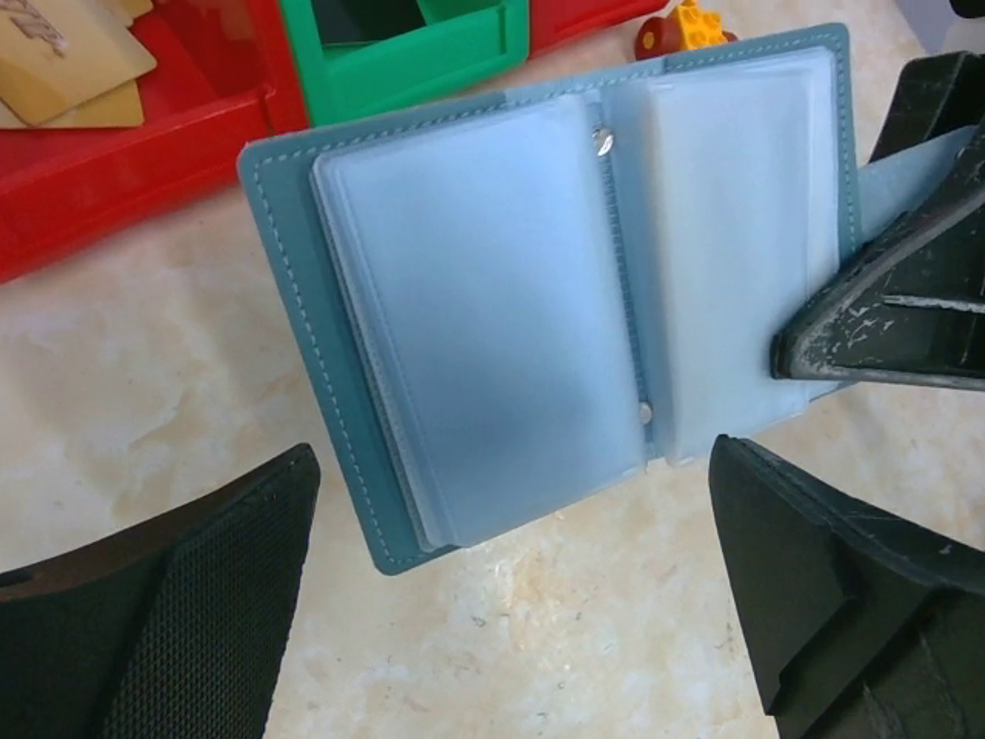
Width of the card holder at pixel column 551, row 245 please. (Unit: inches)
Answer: 3.9 inches
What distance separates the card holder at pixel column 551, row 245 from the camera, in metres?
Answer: 0.147 metres
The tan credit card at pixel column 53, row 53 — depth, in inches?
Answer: 9.7 inches
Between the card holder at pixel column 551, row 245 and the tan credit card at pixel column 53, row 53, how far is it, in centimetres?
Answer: 22.6 centimetres
